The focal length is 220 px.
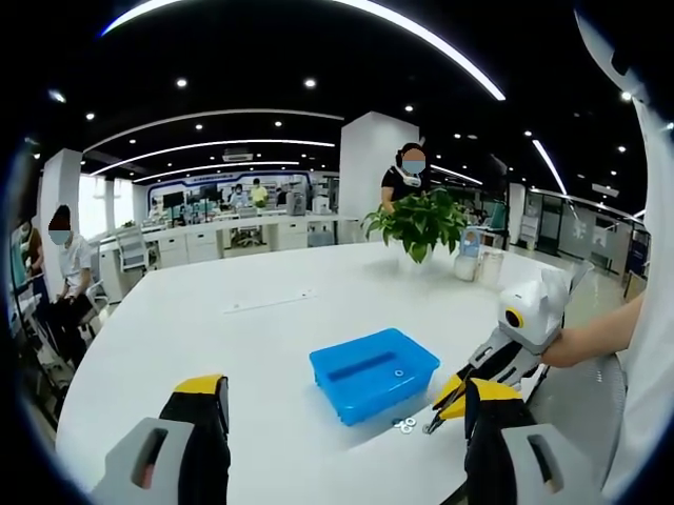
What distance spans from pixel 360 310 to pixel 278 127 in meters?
4.65

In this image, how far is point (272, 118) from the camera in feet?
10.61

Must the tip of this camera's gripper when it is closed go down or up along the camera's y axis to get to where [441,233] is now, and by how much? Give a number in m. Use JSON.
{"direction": "up", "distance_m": 0.196}

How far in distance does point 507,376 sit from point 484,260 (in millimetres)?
627

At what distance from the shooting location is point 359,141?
2.90 metres

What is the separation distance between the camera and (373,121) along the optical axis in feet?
8.43

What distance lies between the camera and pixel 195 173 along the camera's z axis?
14.012 ft

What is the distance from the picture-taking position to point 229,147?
412.6 cm

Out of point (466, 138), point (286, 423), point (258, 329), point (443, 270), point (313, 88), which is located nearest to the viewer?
point (286, 423)

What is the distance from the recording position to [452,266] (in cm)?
95.6

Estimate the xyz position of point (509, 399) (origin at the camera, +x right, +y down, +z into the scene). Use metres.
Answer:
(0.069, 0.056, 0.067)

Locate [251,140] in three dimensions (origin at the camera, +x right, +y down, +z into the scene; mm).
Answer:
(-2099, -2804, 3783)

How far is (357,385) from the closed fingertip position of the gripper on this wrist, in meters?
0.23

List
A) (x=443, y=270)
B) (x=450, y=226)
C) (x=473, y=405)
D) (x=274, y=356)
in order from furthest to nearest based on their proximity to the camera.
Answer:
1. (x=443, y=270)
2. (x=450, y=226)
3. (x=274, y=356)
4. (x=473, y=405)

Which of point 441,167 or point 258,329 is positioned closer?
point 258,329

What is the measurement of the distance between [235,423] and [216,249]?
7.957 ft

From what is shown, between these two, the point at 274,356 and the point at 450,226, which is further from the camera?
the point at 450,226

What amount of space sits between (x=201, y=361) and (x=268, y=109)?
12.604 feet

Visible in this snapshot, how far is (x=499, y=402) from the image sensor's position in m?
0.07

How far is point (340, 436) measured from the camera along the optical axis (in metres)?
0.23

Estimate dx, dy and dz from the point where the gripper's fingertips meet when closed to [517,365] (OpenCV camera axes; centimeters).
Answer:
(17.8, 4.3, 5.9)

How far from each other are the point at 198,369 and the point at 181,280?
0.57 m

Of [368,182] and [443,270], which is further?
[368,182]

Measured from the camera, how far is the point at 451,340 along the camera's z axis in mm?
432

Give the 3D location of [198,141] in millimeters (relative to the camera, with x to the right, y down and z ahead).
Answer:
(-3063, -2648, 3134)

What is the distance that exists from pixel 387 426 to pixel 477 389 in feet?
0.72

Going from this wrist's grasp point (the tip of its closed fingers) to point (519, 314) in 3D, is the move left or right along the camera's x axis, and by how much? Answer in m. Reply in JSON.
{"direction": "right", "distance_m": 0.166}
